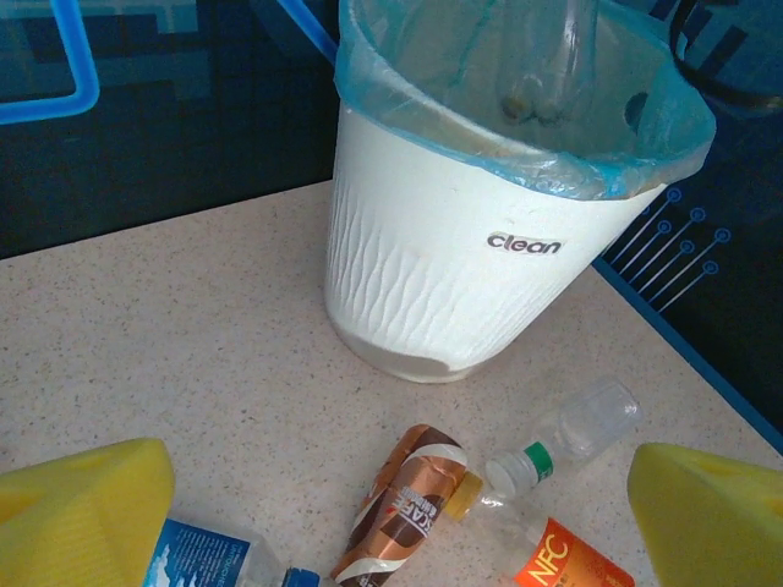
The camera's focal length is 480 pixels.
If the blue-labelled bottle @ column 196, row 557 were pushed straight toward the brown bottle @ column 410, row 508, which way would it move from the camera's view, right or left? Answer: Right.
Sweeping your eyes across the image from right to left, which do you reach first, the brown bottle @ column 410, row 508 or the blue-labelled bottle @ column 196, row 557? Answer: The brown bottle.
